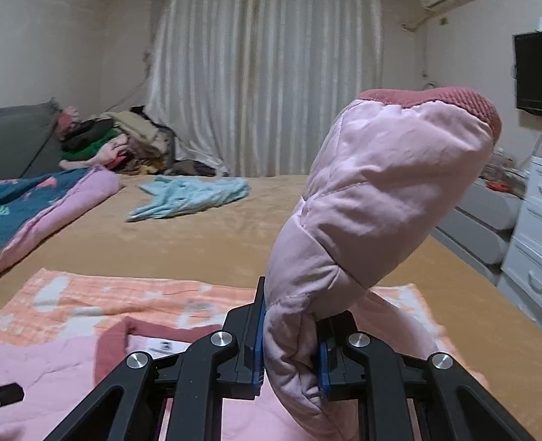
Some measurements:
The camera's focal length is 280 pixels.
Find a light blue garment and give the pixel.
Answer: x=188, y=197
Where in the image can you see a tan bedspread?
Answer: x=210, y=237
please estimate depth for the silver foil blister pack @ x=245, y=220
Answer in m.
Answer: This image doesn't seem to have a silver foil blister pack in it.
